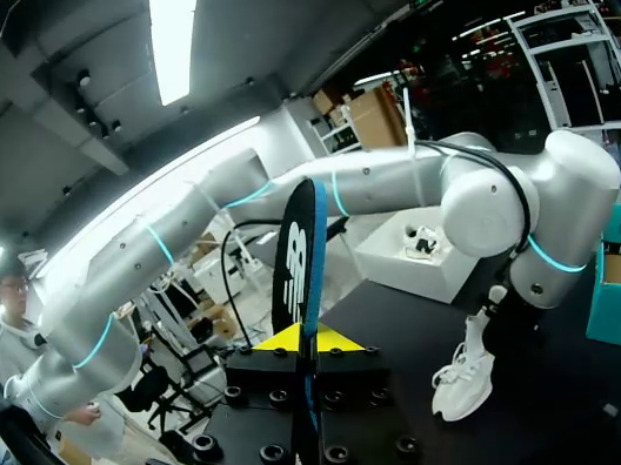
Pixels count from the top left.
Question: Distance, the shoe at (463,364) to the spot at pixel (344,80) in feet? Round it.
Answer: Around 17 ft, point to point.

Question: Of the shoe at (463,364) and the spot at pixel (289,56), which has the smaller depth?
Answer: The shoe at (463,364) sits closer.

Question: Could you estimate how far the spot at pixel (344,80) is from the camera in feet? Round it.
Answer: Looks like 15 ft.

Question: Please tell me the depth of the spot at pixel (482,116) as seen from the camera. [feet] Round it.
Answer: 10 ft or so.

